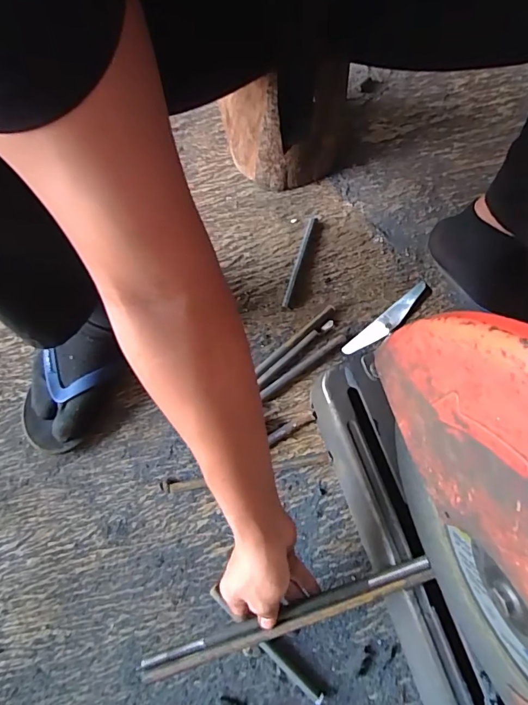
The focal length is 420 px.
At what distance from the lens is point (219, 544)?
49.9 cm

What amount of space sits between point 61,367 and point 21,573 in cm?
24.0

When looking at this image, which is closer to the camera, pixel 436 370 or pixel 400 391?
pixel 436 370

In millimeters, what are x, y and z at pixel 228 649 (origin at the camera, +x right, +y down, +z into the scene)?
(-35, 288, 410)

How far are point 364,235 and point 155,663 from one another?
587mm

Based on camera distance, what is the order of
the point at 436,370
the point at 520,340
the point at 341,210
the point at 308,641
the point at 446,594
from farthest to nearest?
the point at 341,210, the point at 308,641, the point at 446,594, the point at 436,370, the point at 520,340

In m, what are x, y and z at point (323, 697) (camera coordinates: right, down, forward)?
(0.064, 0.371, 0.454)

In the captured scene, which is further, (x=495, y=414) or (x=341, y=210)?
(x=341, y=210)

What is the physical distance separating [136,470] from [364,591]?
11.51 inches

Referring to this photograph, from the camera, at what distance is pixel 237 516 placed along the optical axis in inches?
13.81

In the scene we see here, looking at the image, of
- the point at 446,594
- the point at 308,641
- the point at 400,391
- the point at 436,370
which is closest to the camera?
the point at 436,370

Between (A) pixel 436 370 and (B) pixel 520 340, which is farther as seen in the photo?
(A) pixel 436 370

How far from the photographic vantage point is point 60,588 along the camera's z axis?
1.578 ft

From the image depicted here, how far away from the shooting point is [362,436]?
1.554 ft

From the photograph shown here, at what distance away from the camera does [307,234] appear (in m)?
0.62

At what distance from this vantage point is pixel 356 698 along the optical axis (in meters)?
0.46

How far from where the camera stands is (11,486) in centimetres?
51.2

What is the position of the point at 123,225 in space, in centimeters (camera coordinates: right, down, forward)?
(-7.5, -6.8, 22.6)

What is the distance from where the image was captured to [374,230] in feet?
2.09

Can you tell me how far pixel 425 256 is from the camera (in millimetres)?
623

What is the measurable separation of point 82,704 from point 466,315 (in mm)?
545

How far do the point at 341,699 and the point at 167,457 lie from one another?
0.33 metres

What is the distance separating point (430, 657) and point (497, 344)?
1.213ft
